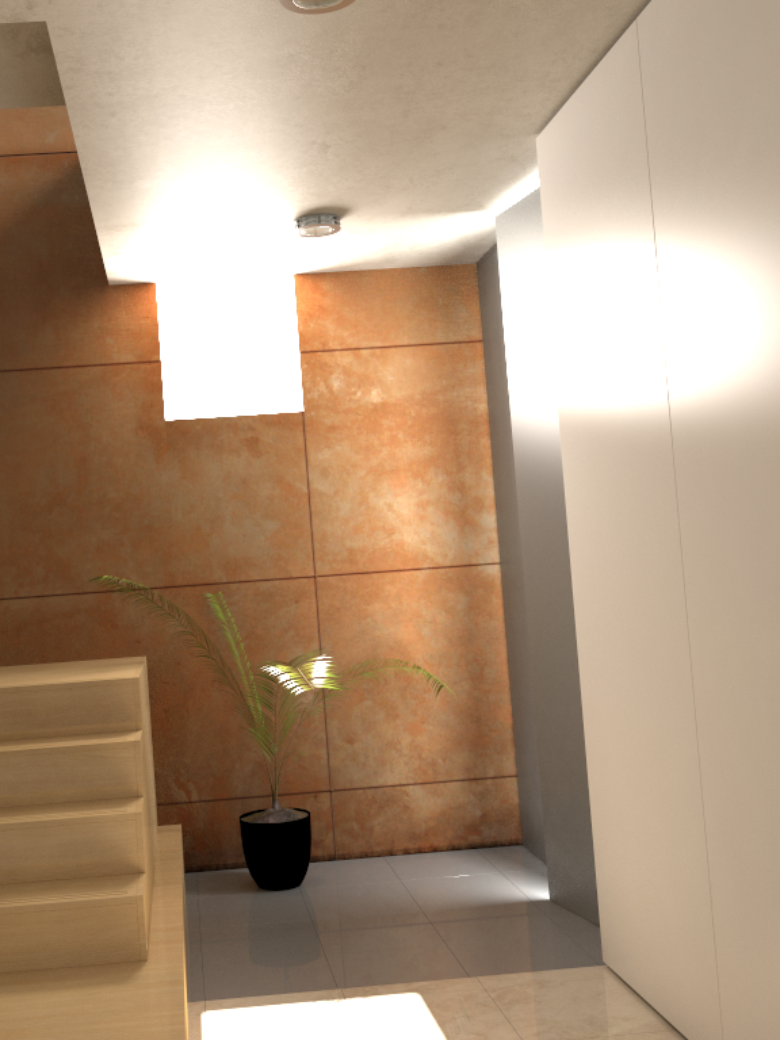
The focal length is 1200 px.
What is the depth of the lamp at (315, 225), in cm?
441.2
